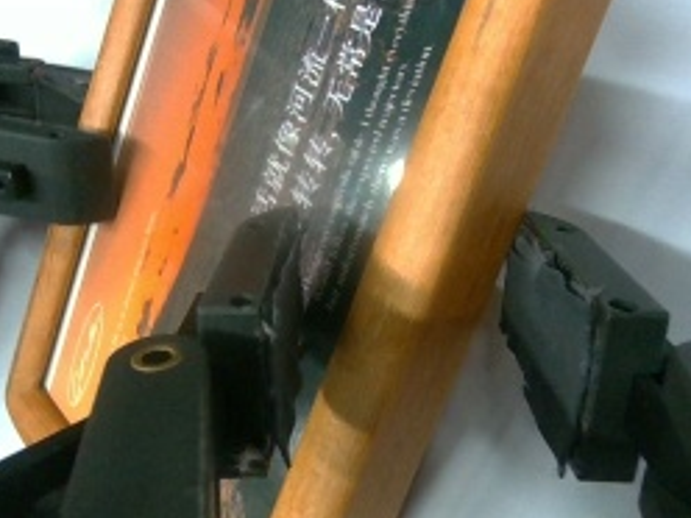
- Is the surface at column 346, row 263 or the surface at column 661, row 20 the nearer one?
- the surface at column 346, row 263
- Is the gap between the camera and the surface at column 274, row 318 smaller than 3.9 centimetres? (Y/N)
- N
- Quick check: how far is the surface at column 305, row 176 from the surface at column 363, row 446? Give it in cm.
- 4 centimetres
